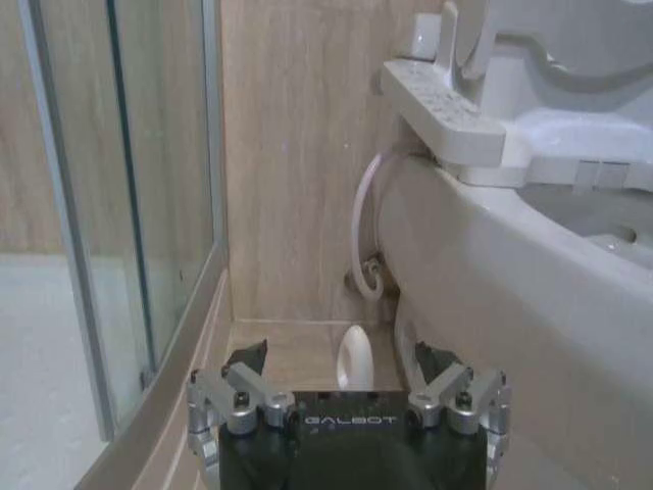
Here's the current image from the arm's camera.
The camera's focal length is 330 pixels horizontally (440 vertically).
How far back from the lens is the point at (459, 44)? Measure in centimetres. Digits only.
47.2
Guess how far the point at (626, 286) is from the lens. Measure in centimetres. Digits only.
26.7
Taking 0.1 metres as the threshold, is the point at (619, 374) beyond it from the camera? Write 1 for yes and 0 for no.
1
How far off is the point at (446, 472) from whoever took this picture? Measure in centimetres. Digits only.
11.7
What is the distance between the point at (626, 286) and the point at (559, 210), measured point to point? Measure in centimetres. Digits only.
26.4
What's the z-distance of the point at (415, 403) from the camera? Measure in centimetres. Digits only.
13.1
